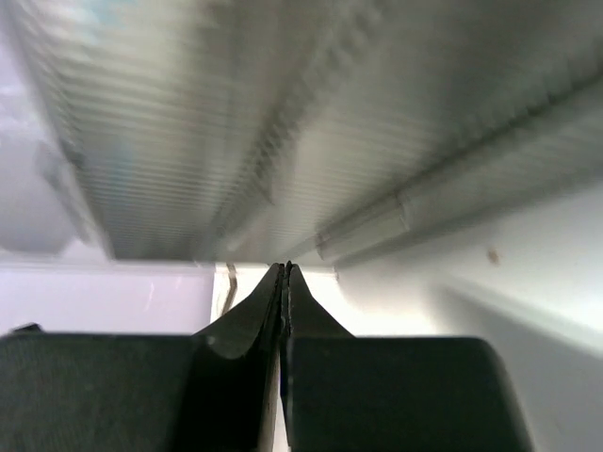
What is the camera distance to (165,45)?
0.08 m

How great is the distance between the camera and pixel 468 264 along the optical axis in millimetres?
170

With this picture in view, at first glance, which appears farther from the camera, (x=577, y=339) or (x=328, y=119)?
(x=577, y=339)

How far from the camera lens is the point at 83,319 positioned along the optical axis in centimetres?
78.6

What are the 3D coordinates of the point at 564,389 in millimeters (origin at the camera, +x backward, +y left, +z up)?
(-127, -92, -55)

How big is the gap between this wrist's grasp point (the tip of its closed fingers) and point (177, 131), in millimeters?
70

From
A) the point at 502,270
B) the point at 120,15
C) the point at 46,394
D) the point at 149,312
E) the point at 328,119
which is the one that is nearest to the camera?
the point at 46,394

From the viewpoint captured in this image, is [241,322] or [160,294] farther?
[160,294]

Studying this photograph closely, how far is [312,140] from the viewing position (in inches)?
4.38

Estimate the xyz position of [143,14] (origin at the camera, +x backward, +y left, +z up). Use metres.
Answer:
(-0.069, 0.030, 0.041)

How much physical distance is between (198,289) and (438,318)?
75.0cm

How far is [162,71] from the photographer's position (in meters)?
0.08

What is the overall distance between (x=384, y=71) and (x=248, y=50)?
1.26 inches

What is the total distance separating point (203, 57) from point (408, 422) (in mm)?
80

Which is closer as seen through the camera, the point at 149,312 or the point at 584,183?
the point at 584,183

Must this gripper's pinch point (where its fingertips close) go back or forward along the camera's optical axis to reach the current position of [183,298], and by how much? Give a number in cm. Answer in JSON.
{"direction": "forward", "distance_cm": 70.2}

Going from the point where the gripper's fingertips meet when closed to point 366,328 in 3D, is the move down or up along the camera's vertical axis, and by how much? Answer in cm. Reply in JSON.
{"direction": "down", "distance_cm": 4.8}

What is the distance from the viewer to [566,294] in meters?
0.13

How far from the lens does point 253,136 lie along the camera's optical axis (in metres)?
0.11

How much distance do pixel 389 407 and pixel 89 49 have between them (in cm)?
8.9

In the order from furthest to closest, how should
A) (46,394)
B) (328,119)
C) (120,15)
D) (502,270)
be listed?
(502,270) > (328,119) > (120,15) > (46,394)

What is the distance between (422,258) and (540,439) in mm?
93

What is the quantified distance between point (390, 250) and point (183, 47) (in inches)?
6.93

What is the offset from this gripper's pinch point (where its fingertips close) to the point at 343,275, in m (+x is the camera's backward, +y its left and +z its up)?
(-0.130, -0.038, -0.017)

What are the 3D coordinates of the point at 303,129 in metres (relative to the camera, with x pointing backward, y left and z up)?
(-0.106, -0.001, 0.029)

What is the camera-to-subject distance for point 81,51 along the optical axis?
78mm

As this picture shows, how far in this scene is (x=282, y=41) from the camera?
0.08 metres
